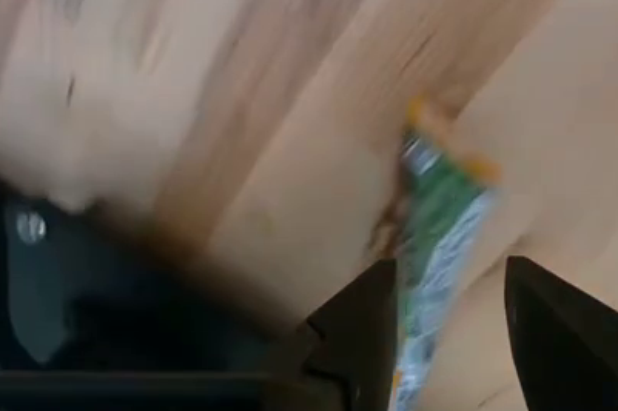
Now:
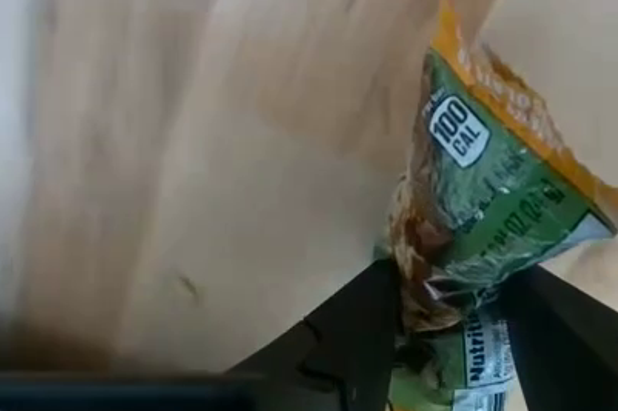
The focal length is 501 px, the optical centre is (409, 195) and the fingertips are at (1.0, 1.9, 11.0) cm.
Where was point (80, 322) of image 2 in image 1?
[186, 228]
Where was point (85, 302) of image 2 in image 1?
[192, 217]
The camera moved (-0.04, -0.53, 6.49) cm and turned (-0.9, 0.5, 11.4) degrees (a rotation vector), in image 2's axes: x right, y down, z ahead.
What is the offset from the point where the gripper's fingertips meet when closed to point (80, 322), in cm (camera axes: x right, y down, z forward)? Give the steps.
Same point in image 1: (186, 228)
Lens distortion: small
Corrected for the turn = (186, 228) rotated by (0.9, -0.5, -11.4) degrees = (191, 264)
Shift in x = 191 − 80 = 111 px
Pixels from centre = 191 − 409 = -218 px
Depth = (focal length × move right − pixels from centre × move ahead) / shift = (501 × (-0.04) − (-218) × 6.49) / 111 = (-20.04 − (-1414.82)) / 111 = 1394.78 / 111 = 12.6 cm
Right of the camera = (x − centre x) × depth / focal length = (80 − 409) × 12.6 / 501 = -8.3 cm
Down from the camera = (y − centre y) × depth / focal length = (322 − 195) × 12.6 / 501 = 3.2 cm
From the fingertips = (right, down, depth) − fingertips = (-8.3, 3.2, 12.6) − (1.0, 1.9, 11.0) = (-9.3, 1.3, 1.6) cm
Between the fingers? no
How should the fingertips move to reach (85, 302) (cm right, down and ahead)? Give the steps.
Same point in image 1: (192, 217)
Lens distortion: small
Corrected for the turn = (192, 217) rotated by (0.9, -0.5, -11.4) degrees = (195, 252)
Shift in x = 195 − 85 = 110 px
Pixels from centre = 195 − 409 = -214 px
Depth = (focal length × move right − pixels from centre × move ahead) / shift = (501 × (-0.04) − (-214) × 6.49) / 110 = (-20.04 − (-1388.86)) / 110 = 1368.82 / 110 = 12.4 cm
Right of the camera = (x − centre x) × depth / focal length = (85 − 409) × 12.4 / 501 = -8.0 cm
Down from the camera = (y − centre y) × depth / focal length = (302 − 195) × 12.4 / 501 = 2.6 cm
From the fingertips = (right, down, depth) − fingertips = (-8.0, 2.6, 12.4) − (1.0, 1.9, 11.0) = (-9.0, 0.7, 1.4) cm
Between the fingers? no
